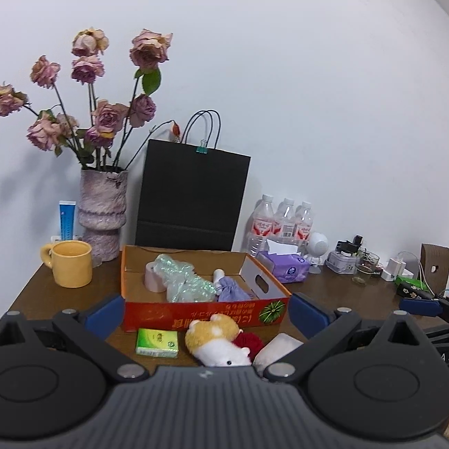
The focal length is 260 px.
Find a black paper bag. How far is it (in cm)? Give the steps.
Pixel: (191, 192)
Endpoints: (141, 191), (240, 205)
Apparent size = sqrt((240 - 141)**2 + (205 - 191)**2) = 100 px
Physical size ~ 25.2 cm
Distance from the camera = focal length * physical size / apparent size = 260 * 25.2 / 100 = 65.5 cm
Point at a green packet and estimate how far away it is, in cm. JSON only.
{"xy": [156, 343], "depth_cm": 38.3}
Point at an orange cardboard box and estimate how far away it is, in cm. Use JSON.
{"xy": [146, 309], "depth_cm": 40.7}
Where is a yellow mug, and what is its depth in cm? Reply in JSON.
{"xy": [68, 259], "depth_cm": 48.1}
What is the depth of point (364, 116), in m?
0.768
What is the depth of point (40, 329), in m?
0.077
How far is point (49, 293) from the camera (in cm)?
46.2
